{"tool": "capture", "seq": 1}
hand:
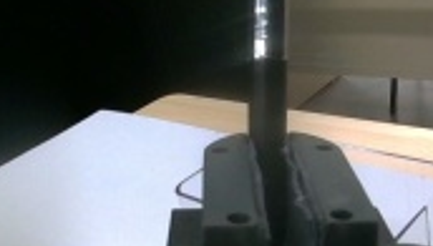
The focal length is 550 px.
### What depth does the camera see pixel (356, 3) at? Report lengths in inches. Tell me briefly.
The depth is 62.2 in.

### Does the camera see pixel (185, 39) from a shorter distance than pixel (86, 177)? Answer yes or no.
no

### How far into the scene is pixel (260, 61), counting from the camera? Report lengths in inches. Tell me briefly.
Around 4.1 in.

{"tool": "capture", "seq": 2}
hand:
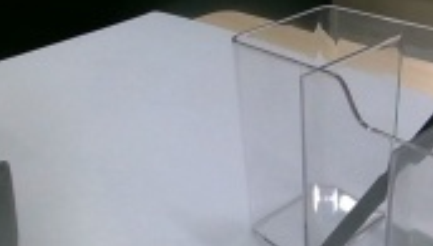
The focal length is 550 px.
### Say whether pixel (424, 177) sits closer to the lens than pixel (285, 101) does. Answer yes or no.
yes

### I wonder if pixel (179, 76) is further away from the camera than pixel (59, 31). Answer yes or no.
no

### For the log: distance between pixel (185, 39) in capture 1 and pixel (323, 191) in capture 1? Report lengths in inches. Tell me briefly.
Around 58.5 in.

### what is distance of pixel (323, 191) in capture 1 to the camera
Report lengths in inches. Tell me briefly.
It's roughly 3.3 in from the lens.

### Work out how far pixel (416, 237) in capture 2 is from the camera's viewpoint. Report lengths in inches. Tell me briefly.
Estimated at 7.0 in.

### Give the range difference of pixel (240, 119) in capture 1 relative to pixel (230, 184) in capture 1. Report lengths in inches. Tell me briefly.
Approximately 19.3 in.

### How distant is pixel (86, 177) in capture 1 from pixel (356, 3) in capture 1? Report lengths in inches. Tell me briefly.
Roughly 49.8 in.

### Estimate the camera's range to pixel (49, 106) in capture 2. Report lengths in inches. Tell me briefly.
The camera is 17.1 in from pixel (49, 106) in capture 2.

